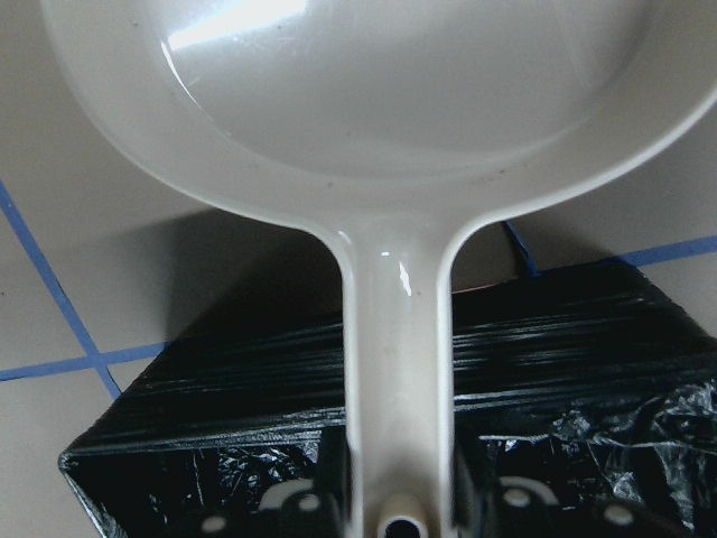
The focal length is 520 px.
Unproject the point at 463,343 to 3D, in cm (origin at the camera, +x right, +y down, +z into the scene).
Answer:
(5.0, 3.5, 24.9)

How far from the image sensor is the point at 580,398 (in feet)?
0.686

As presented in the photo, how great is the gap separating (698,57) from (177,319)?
301 mm

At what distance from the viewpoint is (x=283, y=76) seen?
0.196 m

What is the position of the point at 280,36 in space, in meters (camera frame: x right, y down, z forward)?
(-0.030, -0.088, 0.194)

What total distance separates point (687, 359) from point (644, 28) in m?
0.124

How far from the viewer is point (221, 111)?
0.197 metres

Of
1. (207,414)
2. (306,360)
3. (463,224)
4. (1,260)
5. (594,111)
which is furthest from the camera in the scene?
(1,260)

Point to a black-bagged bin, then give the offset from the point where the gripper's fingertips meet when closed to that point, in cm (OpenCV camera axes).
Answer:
(281, 438), offset (-4.7, 1.7, 7.1)

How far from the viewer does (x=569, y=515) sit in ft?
0.382

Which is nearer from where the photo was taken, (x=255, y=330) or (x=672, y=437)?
(x=672, y=437)

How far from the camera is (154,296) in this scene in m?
0.330

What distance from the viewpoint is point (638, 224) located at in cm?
28.2

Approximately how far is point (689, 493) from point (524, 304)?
4.31 inches

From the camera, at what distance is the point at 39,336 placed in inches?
13.92

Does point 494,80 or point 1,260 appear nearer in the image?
point 494,80

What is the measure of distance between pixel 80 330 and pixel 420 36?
0.291 m

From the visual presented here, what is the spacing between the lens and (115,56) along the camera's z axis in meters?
0.172
